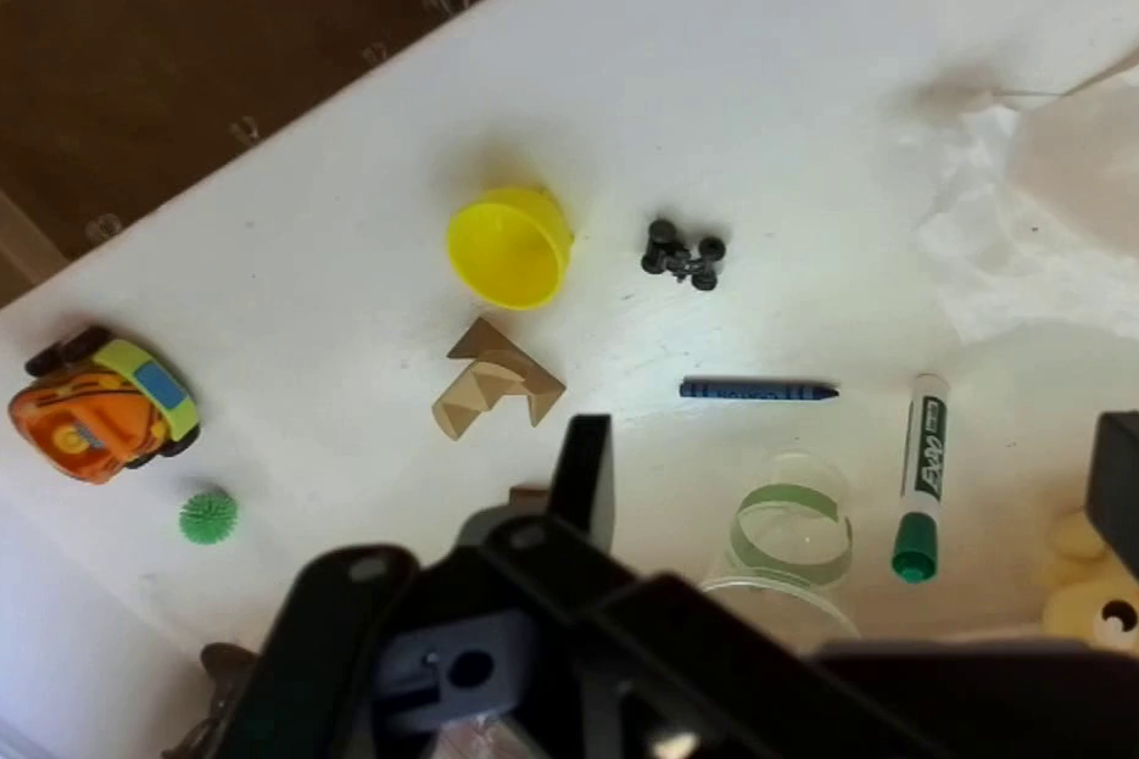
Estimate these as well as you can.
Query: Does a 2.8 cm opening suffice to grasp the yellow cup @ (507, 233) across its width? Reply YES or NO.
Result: NO
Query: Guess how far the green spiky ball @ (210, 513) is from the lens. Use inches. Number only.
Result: 25.9
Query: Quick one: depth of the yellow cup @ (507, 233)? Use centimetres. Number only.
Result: 43.5
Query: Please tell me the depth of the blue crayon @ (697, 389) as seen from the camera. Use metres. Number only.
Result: 0.494
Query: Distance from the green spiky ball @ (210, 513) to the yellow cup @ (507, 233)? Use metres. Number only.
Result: 0.393
